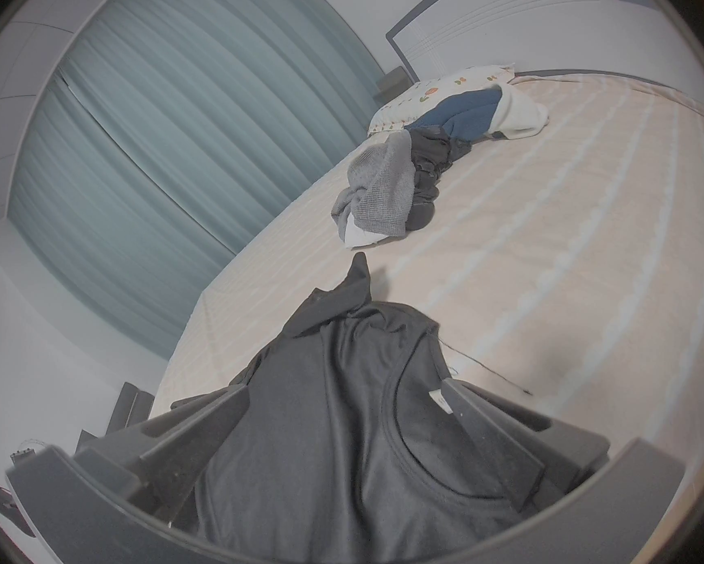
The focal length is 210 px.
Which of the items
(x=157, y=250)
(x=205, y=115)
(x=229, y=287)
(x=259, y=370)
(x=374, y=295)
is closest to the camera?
(x=374, y=295)

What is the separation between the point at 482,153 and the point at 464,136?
0.061 metres

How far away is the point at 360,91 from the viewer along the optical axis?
1.178 metres

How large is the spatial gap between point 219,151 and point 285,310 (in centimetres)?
134.8

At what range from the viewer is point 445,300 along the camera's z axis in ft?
0.711

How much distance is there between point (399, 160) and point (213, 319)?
2.558 ft

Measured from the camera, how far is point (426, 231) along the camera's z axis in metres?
0.299

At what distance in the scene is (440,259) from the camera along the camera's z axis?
0.832ft

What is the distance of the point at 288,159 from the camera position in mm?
1257

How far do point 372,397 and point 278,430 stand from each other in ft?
0.467

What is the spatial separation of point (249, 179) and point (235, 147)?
23.3 cm

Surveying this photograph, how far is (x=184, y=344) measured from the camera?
769mm

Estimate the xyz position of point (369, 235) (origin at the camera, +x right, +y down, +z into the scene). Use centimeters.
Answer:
(2.9, -7.4, 33.6)

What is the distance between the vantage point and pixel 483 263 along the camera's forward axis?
212mm

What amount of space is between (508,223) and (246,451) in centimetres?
45.9

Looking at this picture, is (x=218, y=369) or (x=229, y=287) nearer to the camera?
(x=218, y=369)

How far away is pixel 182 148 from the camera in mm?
985

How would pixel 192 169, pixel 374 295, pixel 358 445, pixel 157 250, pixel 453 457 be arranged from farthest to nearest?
1. pixel 157 250
2. pixel 192 169
3. pixel 374 295
4. pixel 358 445
5. pixel 453 457

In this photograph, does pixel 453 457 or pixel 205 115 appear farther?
pixel 205 115

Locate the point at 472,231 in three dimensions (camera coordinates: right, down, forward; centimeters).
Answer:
(15.5, -6.4, 24.9)

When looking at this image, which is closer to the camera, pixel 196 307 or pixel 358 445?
pixel 358 445

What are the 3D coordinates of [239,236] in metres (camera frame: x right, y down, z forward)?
(-0.833, -0.337, 1.423)

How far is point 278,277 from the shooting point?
1.720ft
